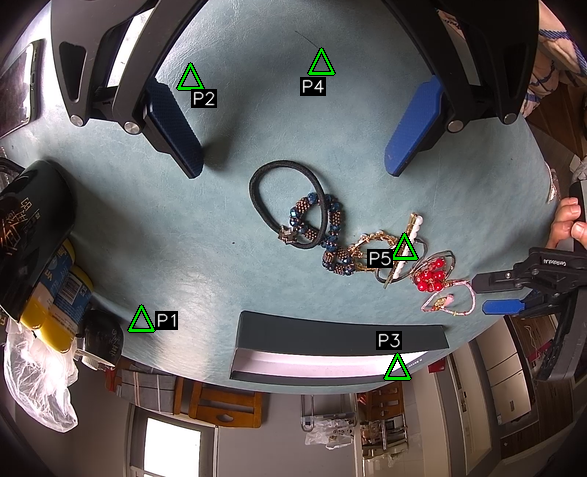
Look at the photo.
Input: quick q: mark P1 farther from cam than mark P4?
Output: Yes.
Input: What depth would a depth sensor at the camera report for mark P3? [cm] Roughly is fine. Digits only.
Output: 33
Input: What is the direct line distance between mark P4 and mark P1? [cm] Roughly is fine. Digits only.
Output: 35
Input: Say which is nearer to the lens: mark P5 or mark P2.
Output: mark P2
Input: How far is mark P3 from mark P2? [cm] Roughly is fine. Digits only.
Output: 47
